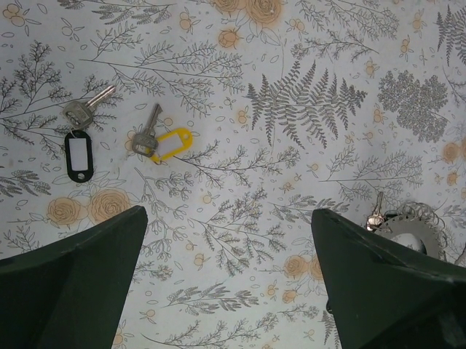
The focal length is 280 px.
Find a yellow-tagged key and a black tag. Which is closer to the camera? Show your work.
Yellow-tagged key: at (175, 142), depth ≈ 28.4 cm
Black tag: at (78, 143), depth ≈ 25.7 cm
Depths: 25.7 < 28.4
Answer: black tag
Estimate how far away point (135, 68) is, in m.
0.267
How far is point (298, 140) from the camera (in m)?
0.327
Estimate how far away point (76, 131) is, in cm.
25.6
